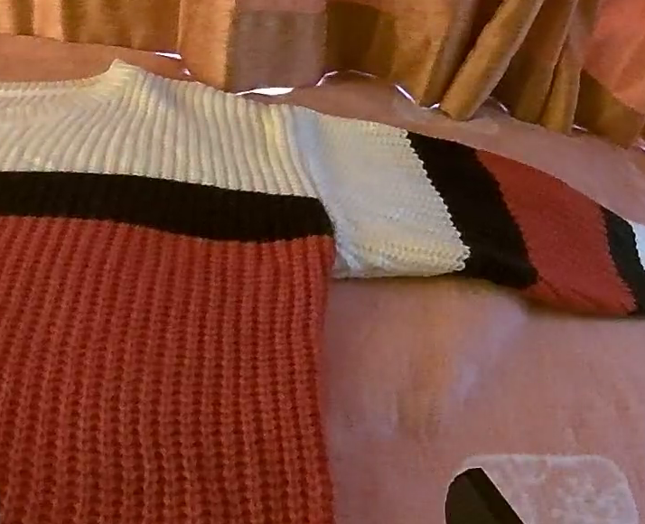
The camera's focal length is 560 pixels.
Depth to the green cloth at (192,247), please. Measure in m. I'd need a view that shows the green cloth, and this one doesn't.
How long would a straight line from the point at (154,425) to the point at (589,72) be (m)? My estimate is 0.568 metres.
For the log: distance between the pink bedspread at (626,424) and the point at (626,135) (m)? roughly 0.413 metres
